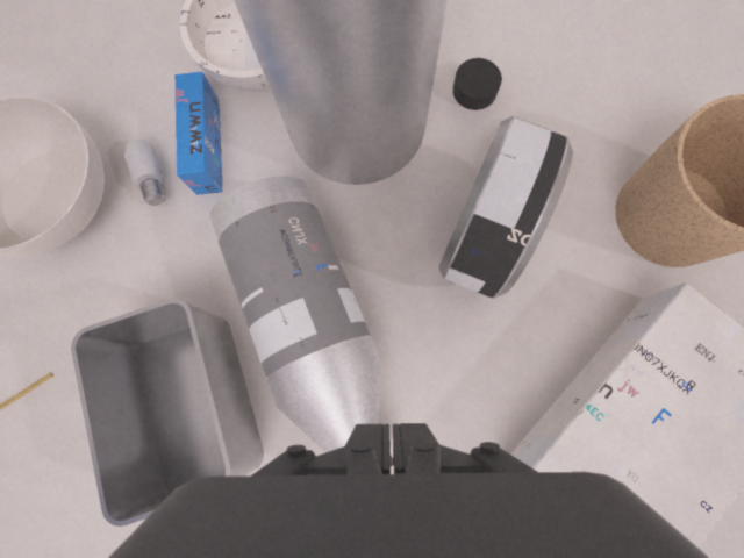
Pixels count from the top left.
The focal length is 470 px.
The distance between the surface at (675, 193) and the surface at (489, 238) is 9 cm.
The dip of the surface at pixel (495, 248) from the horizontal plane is 47 degrees.
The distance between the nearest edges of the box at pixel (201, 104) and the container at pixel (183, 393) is 8 cm.
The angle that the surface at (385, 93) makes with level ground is 89 degrees.
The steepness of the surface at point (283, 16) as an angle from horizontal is 89 degrees.
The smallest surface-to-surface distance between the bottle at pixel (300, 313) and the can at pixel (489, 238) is 5 cm.
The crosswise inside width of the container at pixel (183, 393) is 5 cm.
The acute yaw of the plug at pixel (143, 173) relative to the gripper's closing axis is 69 degrees.
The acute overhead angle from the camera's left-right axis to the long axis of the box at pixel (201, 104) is 84 degrees.
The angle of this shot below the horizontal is 77 degrees.
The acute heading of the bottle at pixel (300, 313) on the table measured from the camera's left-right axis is 67 degrees.
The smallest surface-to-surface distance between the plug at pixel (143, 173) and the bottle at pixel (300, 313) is 5 cm.
